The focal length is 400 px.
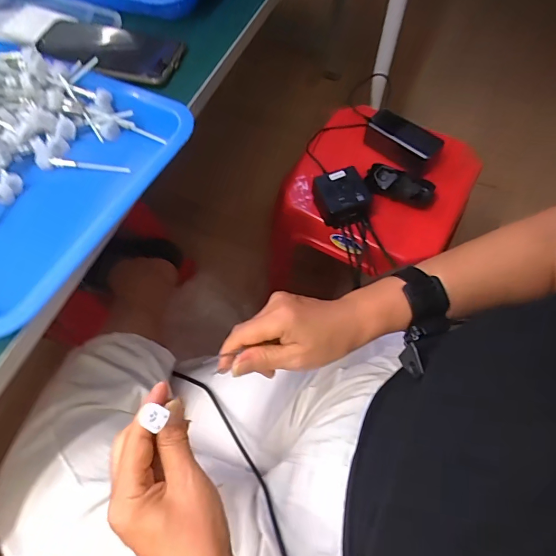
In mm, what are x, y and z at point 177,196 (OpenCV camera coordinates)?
(-254, -205, 1006)

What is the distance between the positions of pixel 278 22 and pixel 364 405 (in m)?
1.001

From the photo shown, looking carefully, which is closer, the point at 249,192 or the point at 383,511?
the point at 383,511

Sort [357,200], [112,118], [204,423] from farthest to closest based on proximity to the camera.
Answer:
[357,200] > [204,423] > [112,118]

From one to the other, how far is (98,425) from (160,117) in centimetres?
30.8

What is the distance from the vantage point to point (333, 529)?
1.123 feet

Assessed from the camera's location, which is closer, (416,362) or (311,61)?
(416,362)

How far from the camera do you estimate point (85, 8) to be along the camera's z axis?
0.490 m

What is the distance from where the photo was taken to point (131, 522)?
9.48 inches

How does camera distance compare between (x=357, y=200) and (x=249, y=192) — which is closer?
(x=357, y=200)

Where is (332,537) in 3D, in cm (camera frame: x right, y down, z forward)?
(4.7, 22.1, 33.9)

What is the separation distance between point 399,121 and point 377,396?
460 millimetres

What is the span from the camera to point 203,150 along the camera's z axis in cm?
90.0

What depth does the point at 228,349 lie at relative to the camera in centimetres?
34.5

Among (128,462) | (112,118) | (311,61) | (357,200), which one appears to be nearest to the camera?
(128,462)

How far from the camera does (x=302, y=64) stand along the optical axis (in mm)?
1249

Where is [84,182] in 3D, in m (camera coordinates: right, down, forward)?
(-0.183, -0.091, 0.378)

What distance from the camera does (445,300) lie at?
1.200 ft

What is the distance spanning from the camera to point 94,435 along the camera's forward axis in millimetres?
383

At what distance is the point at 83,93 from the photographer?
387 mm

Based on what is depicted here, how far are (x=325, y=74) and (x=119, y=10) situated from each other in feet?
3.116

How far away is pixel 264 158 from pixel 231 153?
77 mm

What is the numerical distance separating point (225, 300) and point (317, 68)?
0.876 metres
